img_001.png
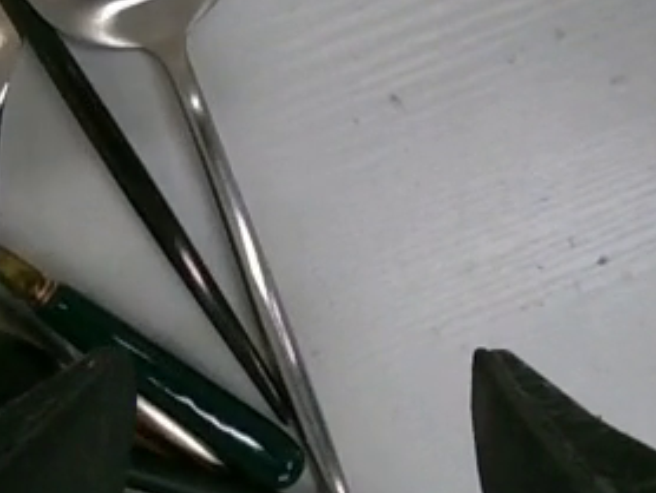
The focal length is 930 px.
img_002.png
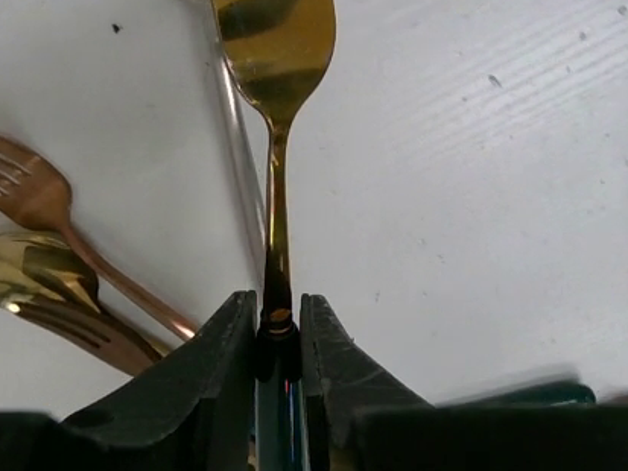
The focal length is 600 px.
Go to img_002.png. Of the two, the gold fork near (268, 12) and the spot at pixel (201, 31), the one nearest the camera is the gold fork near (268, 12).
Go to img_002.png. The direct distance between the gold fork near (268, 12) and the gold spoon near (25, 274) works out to 13.0 cm.
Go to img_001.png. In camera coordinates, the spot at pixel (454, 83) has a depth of 22.6 cm.
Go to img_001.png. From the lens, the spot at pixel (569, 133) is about 23.5 cm away.
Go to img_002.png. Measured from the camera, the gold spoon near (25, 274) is 20.0 cm away.
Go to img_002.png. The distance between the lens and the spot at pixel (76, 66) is 18.1 cm.
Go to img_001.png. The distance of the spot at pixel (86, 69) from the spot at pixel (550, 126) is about 11.4 cm.
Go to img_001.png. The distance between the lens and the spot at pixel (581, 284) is 25.0 cm.
